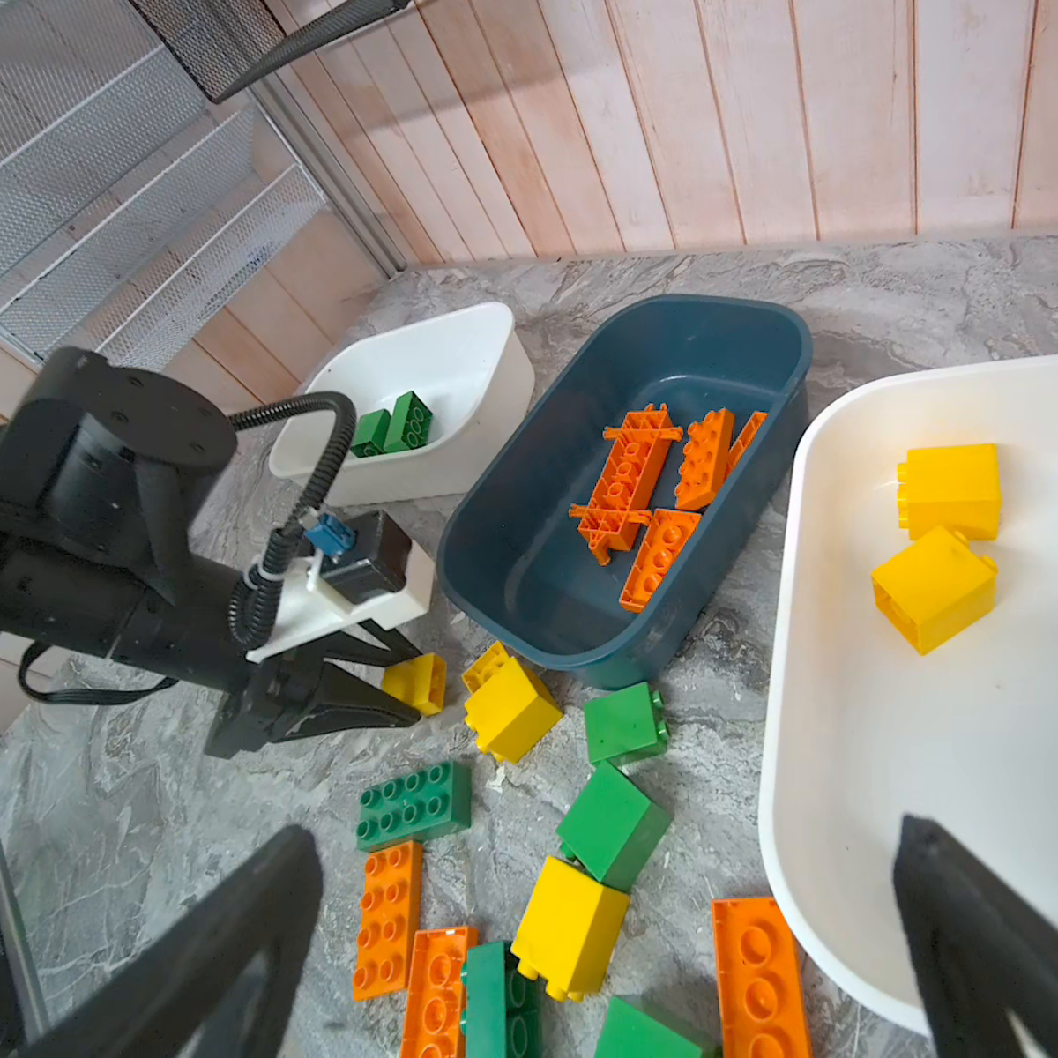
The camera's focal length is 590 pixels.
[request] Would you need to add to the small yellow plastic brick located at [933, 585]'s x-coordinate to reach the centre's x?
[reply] No.
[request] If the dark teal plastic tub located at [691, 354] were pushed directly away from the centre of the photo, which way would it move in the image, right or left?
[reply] Right.
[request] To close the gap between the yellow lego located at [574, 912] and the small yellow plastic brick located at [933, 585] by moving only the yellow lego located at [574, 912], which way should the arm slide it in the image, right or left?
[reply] Right.
